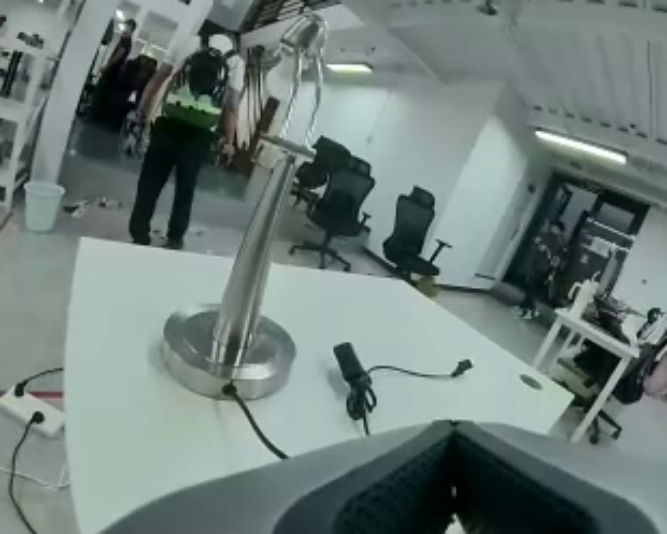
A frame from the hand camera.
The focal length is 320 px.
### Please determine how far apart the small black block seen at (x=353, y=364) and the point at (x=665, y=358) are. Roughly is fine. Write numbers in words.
eight feet

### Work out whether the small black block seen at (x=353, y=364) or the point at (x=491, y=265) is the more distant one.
the point at (x=491, y=265)

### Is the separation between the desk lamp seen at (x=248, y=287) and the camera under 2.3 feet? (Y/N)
Y

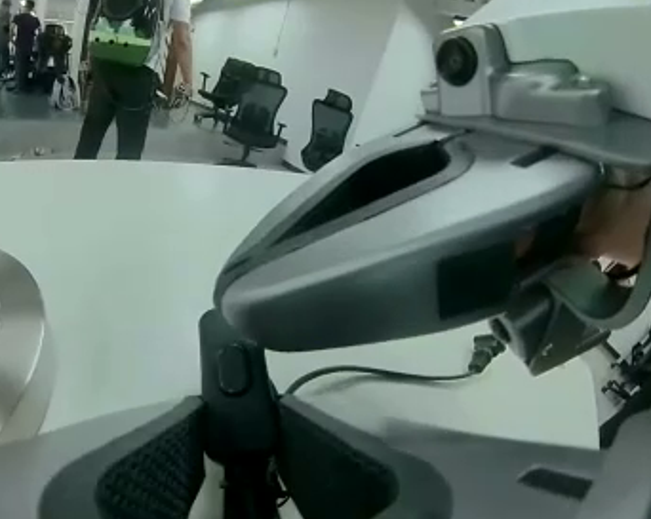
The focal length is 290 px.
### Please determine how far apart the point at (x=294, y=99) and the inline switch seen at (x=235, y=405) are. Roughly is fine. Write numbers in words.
thirteen feet

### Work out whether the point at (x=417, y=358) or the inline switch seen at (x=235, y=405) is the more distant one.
the point at (x=417, y=358)

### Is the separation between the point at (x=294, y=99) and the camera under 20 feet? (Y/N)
Y

